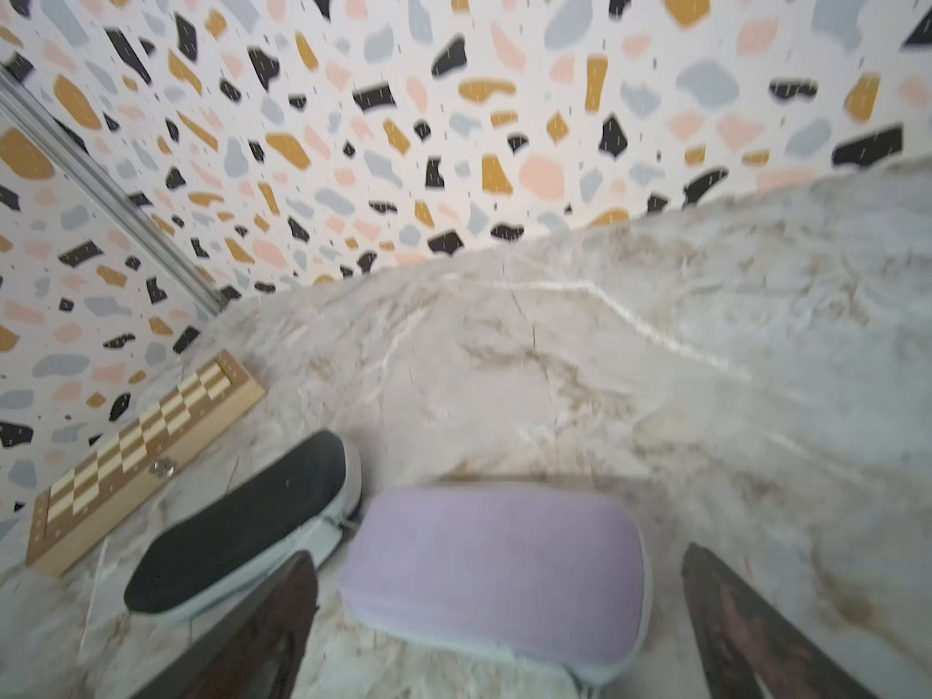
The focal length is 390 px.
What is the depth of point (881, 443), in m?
0.222
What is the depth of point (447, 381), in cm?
38.4
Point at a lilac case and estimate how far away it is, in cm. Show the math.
Location: (504, 571)
Endpoints: (358, 530), (650, 603)
Size in the image = sqrt((650 - 358)**2 + (603 - 530)**2) = 301 px
Actual size ~ 17.3 cm
Distance from the camera = focal length * actual size / size in the image = 390 * 17.3 / 301 = 22.4 cm
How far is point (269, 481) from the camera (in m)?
0.315
